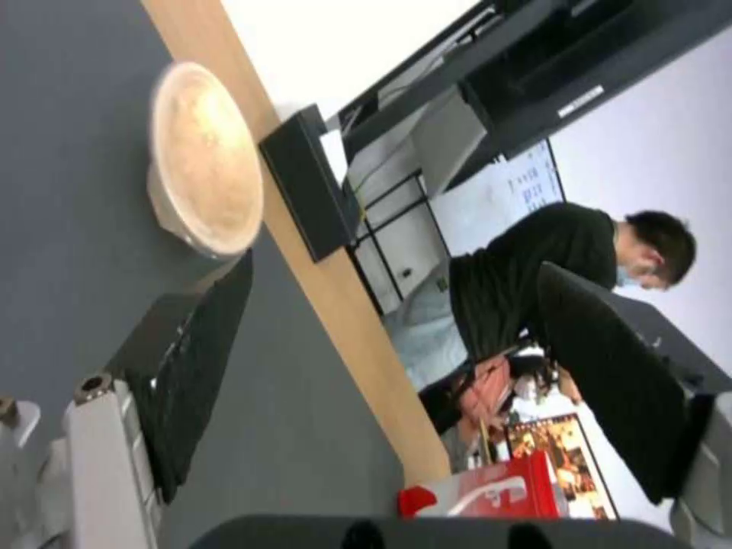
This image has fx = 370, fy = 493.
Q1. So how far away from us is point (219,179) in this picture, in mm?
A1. 468 mm.

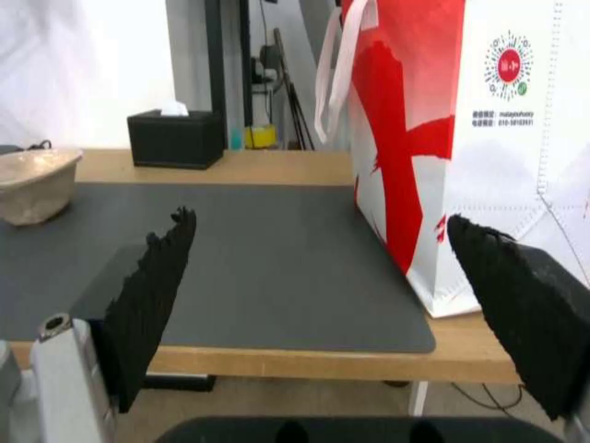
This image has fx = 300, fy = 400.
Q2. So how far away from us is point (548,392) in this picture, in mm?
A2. 80 mm.

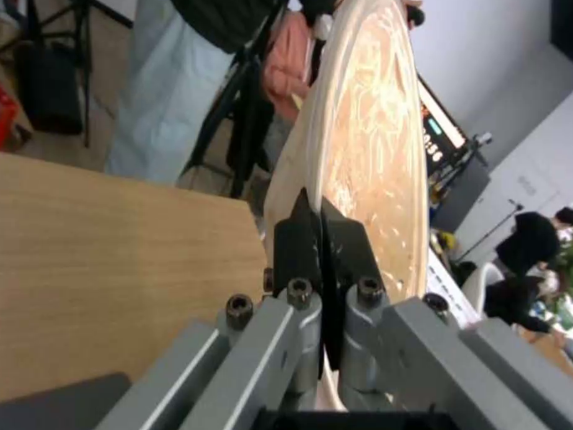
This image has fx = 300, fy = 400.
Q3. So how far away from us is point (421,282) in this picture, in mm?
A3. 210 mm.

